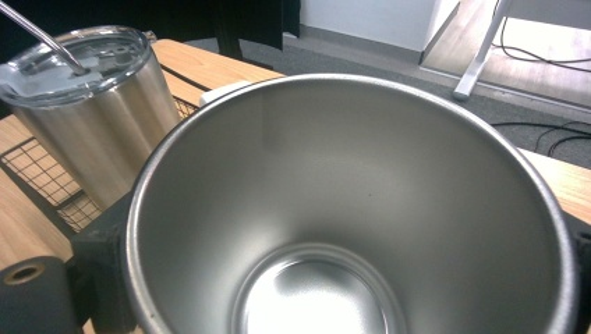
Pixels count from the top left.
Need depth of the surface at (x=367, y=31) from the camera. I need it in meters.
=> approximately 1.693 meters
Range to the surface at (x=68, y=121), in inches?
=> approximately 6.5 inches
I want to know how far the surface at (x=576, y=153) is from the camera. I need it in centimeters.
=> approximately 119.9 centimeters
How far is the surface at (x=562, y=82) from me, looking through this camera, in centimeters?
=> approximately 149.8 centimeters
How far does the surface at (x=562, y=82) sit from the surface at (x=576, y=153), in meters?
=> approximately 0.518 meters
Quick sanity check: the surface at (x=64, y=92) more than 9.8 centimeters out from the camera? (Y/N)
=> Y
